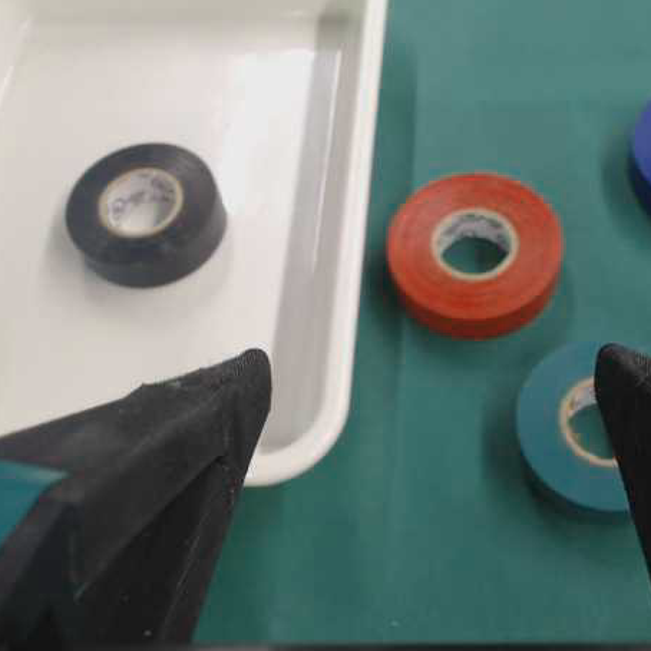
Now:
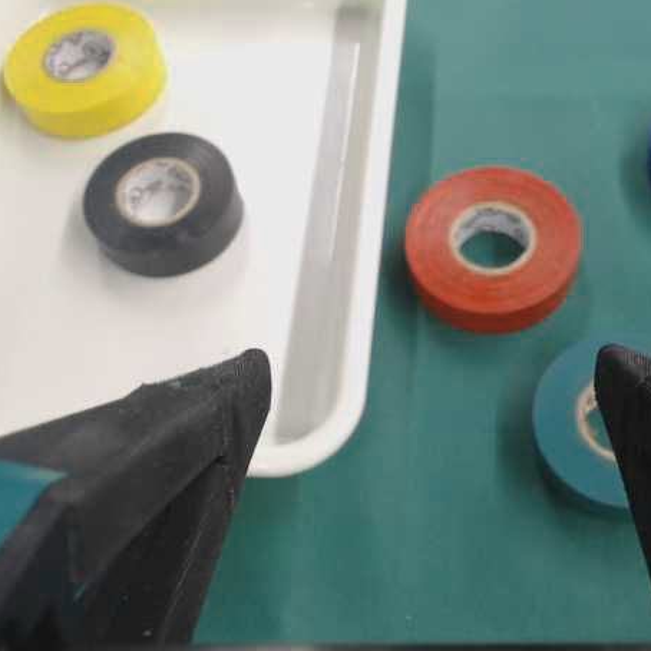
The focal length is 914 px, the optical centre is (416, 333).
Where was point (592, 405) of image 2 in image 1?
[576, 408]
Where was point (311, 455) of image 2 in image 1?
[298, 462]
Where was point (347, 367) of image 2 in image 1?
[331, 375]
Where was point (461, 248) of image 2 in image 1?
[443, 255]
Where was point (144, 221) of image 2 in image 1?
[126, 232]
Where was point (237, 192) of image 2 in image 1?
[220, 202]
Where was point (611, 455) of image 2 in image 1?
[598, 457]
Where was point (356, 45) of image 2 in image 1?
[337, 53]
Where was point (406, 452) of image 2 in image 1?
[391, 458]
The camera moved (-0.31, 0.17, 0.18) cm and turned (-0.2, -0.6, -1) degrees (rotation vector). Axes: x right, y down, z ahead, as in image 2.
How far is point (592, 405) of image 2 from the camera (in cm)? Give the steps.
Match in image 1: (576, 408)
Lens distortion: small
Without the rotation = (576, 408) rotated by (0.2, 0.6, 1) degrees = (585, 408)
Parallax in x = 585 − 592 = -7 px, too small to triangulate
Estimated depth ≈ 35.1 cm
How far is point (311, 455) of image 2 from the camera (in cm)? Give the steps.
Match in image 1: (298, 462)
Lens distortion: small
Without the rotation = (298, 462) rotated by (0.2, 0.6, 1) degrees = (306, 457)
Parallax in x = 306 − 311 = -5 px, too small to triangulate
Estimated depth ≈ 32.0 cm
